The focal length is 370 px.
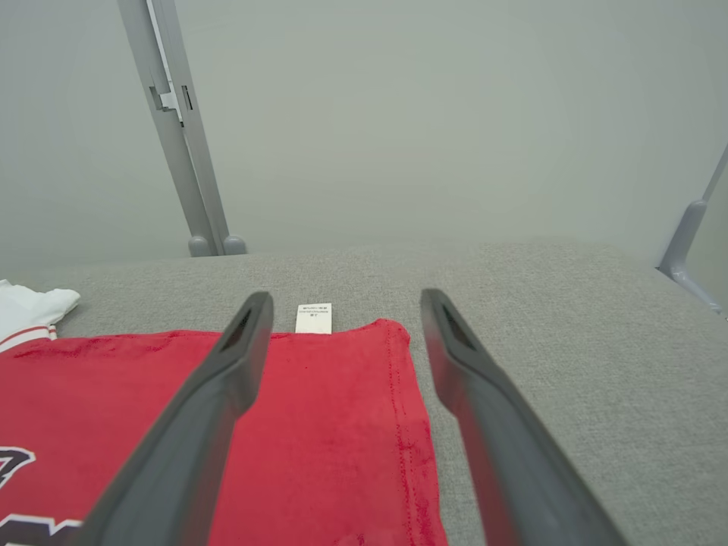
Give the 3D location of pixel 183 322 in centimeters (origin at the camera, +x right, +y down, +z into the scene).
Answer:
(-14.4, 4.0, 28.9)

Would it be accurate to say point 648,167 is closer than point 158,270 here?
No

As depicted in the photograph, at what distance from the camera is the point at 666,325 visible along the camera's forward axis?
0.985ft

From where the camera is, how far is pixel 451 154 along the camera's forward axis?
0.659m

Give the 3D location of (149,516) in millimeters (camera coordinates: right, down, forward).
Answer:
(-30, 35, 50)

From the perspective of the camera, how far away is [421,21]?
54.3 cm

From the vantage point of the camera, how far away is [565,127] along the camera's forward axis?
657 millimetres

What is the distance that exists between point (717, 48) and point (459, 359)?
852 mm

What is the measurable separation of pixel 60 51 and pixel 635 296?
2.604ft

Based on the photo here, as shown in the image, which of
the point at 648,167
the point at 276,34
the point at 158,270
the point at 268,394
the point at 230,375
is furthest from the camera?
the point at 648,167

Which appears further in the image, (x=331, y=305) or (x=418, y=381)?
(x=331, y=305)

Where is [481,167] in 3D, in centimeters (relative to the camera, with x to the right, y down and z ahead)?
(20.9, -18.6, 67.9)

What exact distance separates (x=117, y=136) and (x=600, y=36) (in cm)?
78.6

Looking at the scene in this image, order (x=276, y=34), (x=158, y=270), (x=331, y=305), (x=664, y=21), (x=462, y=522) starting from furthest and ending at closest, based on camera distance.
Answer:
(x=664, y=21) → (x=276, y=34) → (x=158, y=270) → (x=331, y=305) → (x=462, y=522)

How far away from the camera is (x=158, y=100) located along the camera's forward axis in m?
0.565

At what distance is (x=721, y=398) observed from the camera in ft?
0.788

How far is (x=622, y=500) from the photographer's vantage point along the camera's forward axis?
188 mm

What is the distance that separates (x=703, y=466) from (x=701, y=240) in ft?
2.673

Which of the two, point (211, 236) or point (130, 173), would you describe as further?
point (211, 236)

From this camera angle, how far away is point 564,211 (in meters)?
0.748

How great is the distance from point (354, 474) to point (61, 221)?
755 mm

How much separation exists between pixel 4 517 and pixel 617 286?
456mm

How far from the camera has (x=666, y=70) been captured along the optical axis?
0.622 meters
